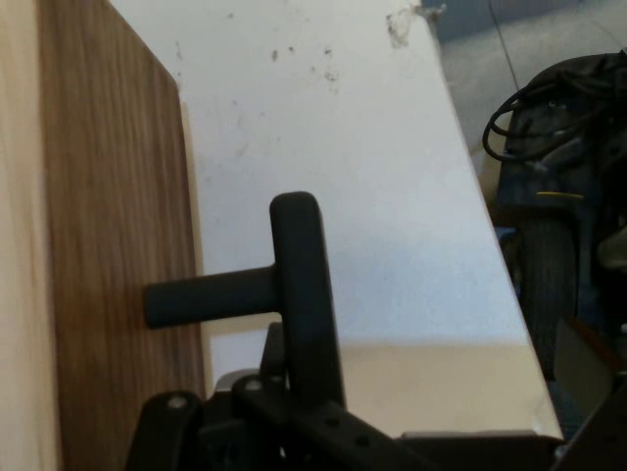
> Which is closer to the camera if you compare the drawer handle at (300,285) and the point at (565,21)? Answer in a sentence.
Between the drawer handle at (300,285) and the point at (565,21), the lens is nearest to the drawer handle at (300,285).
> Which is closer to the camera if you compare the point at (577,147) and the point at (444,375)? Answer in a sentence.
Between the point at (577,147) and the point at (444,375), the lens is nearest to the point at (444,375).
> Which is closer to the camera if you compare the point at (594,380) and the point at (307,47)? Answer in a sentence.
Between the point at (594,380) and the point at (307,47), the lens is nearest to the point at (594,380).
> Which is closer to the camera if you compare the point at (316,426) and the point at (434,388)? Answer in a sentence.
Between the point at (316,426) and the point at (434,388), the lens is nearest to the point at (316,426).
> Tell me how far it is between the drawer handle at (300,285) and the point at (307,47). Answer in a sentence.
The straight-line distance between the drawer handle at (300,285) and the point at (307,47) is 5.0 in.
